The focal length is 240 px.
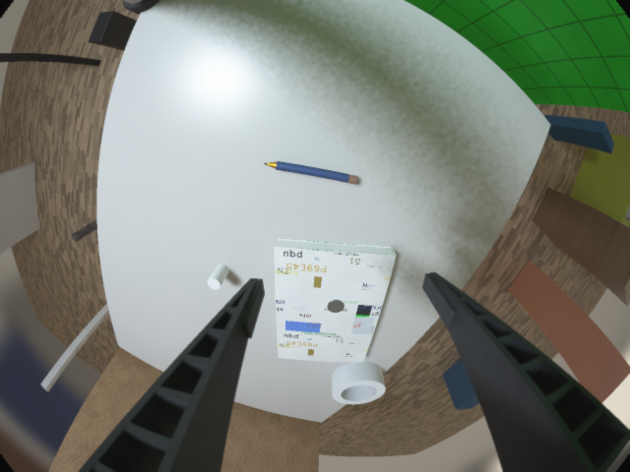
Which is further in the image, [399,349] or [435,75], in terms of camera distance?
[399,349]

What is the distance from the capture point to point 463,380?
5.311 feet

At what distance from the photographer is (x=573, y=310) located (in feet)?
2.649

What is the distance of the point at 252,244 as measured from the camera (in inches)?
12.89

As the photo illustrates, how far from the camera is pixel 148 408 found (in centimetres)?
3.6

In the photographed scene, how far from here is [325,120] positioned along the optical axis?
0.843 ft

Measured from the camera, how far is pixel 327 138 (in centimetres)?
26.6

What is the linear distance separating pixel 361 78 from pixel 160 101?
266 mm

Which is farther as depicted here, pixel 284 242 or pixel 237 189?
pixel 284 242

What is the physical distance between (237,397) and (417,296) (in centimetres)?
54.7

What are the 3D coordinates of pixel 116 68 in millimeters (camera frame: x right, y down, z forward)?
(-1256, -1063, 855)

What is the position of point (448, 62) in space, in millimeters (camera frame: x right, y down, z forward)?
(170, -222, 213)

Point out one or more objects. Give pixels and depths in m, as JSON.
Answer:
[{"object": "book", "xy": [325, 282], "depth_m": 0.320}, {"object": "cylinder", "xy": [218, 276], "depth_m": 0.314}, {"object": "pen", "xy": [313, 171], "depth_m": 0.273}, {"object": "coin", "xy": [336, 306], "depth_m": 0.335}]

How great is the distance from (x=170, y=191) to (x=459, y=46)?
44.8 cm

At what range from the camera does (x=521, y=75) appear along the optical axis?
22.6 centimetres

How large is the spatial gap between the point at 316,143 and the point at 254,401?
0.651m

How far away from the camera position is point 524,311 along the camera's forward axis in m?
1.563

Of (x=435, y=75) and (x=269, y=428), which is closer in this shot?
(x=435, y=75)
